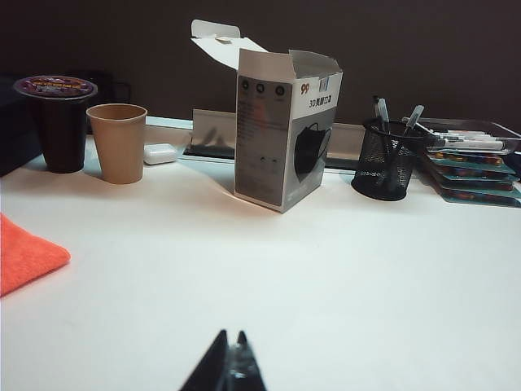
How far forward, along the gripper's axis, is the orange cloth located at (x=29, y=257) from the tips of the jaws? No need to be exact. 21 cm.
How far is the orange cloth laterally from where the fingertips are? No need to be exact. 21 cm left.
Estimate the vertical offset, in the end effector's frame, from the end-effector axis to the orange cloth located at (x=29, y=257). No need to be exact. 14 cm down.
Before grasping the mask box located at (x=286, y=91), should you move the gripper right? Yes.
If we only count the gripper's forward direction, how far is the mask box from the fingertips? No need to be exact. 35 cm.
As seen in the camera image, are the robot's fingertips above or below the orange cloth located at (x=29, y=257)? Below.
